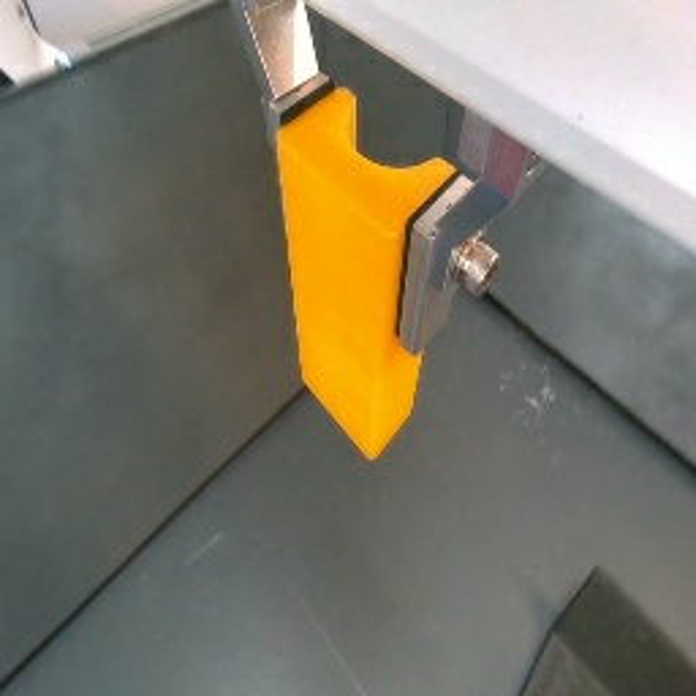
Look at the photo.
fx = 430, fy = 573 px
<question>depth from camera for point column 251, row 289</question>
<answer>30.9 cm</answer>
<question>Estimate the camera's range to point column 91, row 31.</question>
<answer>61.2 cm</answer>
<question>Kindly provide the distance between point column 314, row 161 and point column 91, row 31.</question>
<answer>68.0 cm</answer>
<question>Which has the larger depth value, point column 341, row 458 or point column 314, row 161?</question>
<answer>point column 341, row 458</answer>
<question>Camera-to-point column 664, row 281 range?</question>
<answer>31.7 cm</answer>
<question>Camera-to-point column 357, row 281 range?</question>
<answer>12.7 cm</answer>
